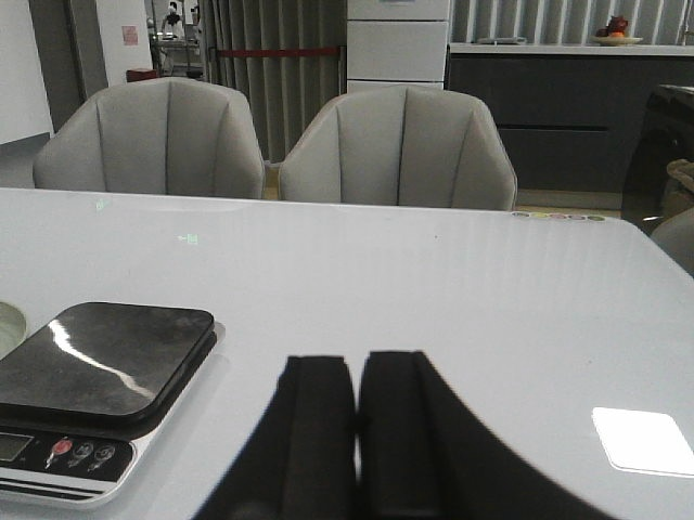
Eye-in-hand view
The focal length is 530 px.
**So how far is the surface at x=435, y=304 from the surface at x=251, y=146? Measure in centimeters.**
68.4 centimeters.

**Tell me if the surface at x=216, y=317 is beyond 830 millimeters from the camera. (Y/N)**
N.

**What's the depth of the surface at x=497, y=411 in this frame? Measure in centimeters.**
40.9 centimeters.

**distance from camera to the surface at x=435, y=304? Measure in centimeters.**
56.5 centimeters.

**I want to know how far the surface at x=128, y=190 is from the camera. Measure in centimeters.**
121.5 centimeters.

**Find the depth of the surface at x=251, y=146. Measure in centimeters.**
112.1 centimeters.

